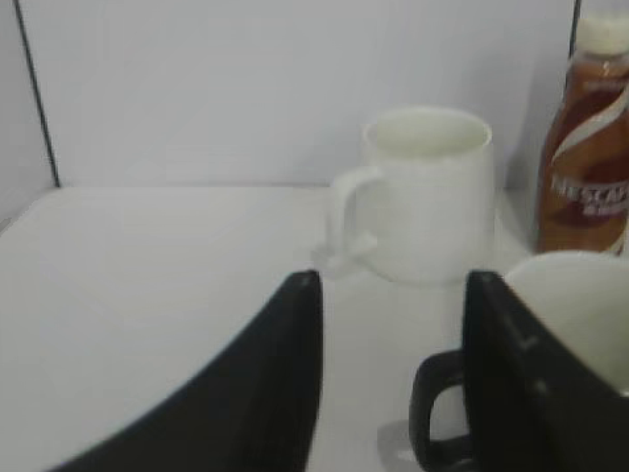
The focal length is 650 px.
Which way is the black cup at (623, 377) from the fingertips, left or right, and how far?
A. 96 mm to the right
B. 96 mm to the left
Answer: A.
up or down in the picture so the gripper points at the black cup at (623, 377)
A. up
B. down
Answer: B.
